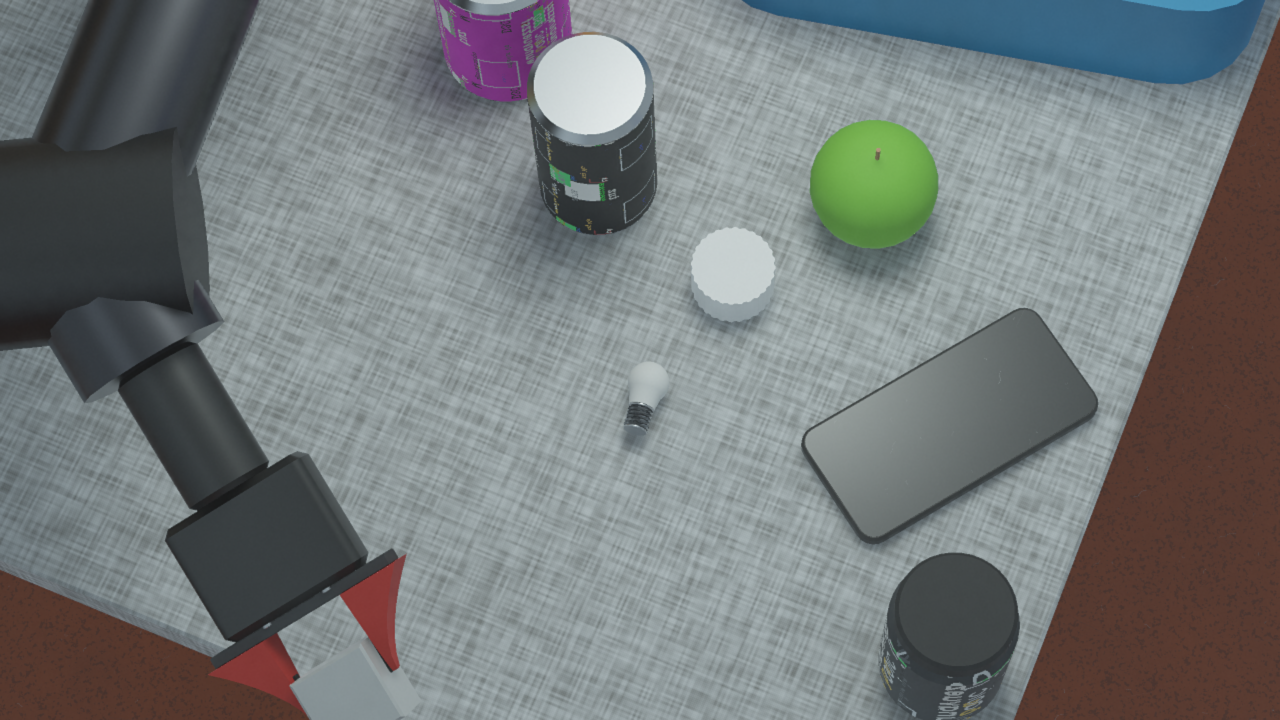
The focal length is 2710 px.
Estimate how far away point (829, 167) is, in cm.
145.6
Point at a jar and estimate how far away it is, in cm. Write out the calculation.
Position in the image: (948, 637)
Edge pixels: (885, 624), (1013, 651)
Size in the image = sqrt((1013 - 885)^2 + (651 - 624)^2) = 131 px
Real size: about 6.4 cm
Depth = focal length * real size / size in the image = 2710 * 6.4 / 131 = 132.4 cm
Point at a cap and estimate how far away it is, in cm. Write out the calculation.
Position in the image: (733, 274)
Edge pixels: (733, 228), (733, 321)
Size in the image = 321 - 228 = 93 px
Real size: about 5.1 cm
Depth = focal length * real size / size in the image = 2710 * 5.1 / 93 = 148.6 cm
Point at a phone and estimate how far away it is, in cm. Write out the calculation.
Position in the image: (948, 425)
Edge pixels: (830, 494), (1067, 355)
Size in the image = sqrt((1067 - 830)^2 + (494 - 355)^2) = 275 px
Real size: about 15.2 cm
Depth = focal length * real size / size in the image = 2710 * 15.2 / 275 = 149.8 cm
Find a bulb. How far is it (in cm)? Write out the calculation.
Position in the image: (644, 395)
Edge pixels: (642, 435), (650, 362)
Size in the image = sqrt((650 - 642)^2 + (435 - 362)^2) = 73 px
Real size: about 4.0 cm
Depth = focal length * real size / size in the image = 2710 * 4.0 / 73 = 148.5 cm
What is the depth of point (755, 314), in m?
1.484
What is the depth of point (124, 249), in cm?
125.5
